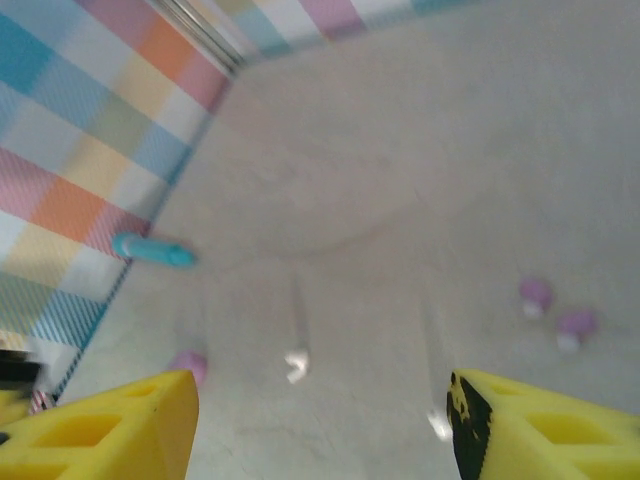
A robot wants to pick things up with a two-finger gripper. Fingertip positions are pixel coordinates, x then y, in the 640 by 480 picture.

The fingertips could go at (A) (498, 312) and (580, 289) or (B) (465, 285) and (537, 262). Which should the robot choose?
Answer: A

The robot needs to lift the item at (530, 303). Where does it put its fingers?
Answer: [[507, 308], [570, 293]]

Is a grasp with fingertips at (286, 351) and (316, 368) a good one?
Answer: Yes

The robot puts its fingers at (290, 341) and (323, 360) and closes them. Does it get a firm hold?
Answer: No

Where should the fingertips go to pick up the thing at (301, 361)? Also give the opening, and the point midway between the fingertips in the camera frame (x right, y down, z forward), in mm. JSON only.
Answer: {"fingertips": [[281, 345], [322, 376]], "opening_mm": 62, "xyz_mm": [-14, 113, 373]}

